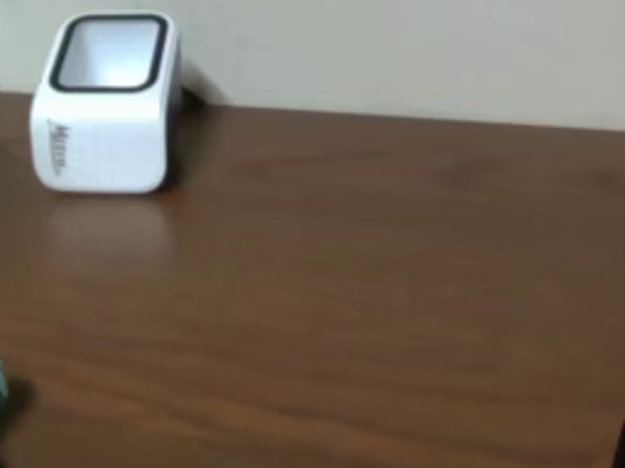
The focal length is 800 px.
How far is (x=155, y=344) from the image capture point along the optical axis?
37.8 centimetres

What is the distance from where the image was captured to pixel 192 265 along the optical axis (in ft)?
1.433

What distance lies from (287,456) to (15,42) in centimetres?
45.3

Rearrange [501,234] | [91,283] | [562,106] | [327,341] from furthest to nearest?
[562,106], [501,234], [91,283], [327,341]

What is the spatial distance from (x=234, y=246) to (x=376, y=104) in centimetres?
20.9

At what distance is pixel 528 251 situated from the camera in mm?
459

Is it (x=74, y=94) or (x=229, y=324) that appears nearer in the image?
(x=229, y=324)

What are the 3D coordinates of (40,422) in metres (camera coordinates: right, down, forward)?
(-0.117, 0.082, 0.332)

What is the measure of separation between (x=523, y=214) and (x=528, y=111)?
133mm

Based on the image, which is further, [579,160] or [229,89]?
[229,89]

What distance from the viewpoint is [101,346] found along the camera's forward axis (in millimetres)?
377

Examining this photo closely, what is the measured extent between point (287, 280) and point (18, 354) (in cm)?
14.4

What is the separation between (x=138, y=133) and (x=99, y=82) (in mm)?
52

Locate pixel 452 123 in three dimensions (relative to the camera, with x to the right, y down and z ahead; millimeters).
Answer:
(100, -81, 603)

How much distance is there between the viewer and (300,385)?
0.360 m

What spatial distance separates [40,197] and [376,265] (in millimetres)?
220

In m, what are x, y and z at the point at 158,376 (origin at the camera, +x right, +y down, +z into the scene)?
(-0.071, 0.065, 0.360)

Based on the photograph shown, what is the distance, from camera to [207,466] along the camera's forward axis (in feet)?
1.041

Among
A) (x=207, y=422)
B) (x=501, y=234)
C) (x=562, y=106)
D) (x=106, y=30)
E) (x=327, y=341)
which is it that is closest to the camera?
(x=207, y=422)

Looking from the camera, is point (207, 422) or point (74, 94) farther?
point (74, 94)

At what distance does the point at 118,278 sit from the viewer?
42.5 cm

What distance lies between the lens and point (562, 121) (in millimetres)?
598

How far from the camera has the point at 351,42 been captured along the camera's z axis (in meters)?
0.589
